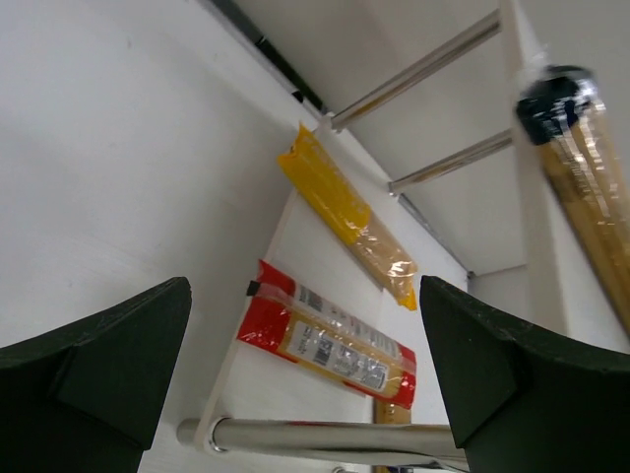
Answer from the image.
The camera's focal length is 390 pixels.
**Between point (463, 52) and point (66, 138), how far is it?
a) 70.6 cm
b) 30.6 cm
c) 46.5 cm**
c)

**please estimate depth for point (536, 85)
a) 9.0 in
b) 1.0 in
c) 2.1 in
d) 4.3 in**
a)

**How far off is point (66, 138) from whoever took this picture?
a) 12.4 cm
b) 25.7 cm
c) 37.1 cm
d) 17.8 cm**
c)

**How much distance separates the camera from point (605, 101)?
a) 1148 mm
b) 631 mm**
b)

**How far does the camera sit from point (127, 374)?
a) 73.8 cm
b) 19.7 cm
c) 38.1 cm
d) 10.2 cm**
d)

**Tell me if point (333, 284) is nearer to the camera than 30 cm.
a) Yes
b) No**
b)

